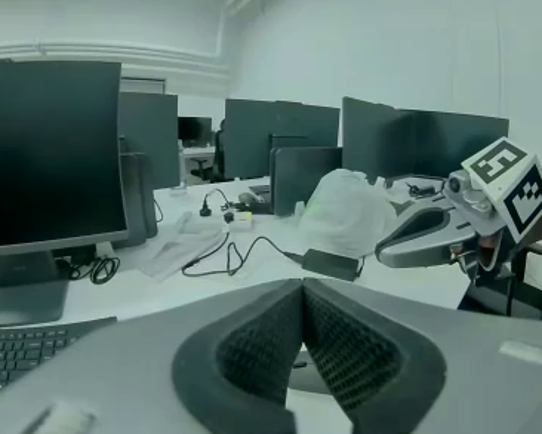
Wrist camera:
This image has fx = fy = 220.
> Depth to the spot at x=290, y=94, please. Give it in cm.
213.8
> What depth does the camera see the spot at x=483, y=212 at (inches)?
6.4
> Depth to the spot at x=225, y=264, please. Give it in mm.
558
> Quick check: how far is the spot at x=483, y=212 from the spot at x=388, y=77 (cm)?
155.2
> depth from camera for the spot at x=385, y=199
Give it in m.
0.565
